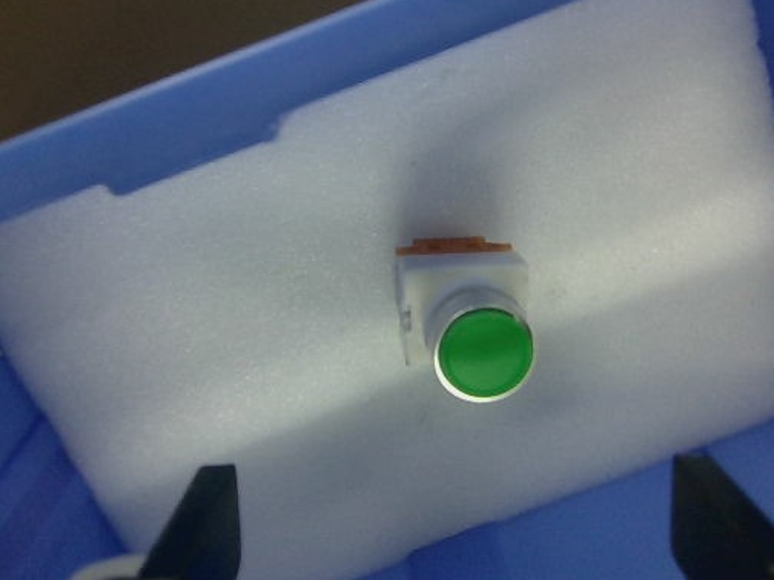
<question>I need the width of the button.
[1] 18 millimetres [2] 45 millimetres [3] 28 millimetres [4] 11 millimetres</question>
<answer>3</answer>
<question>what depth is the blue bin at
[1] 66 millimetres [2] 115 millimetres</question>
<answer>2</answer>
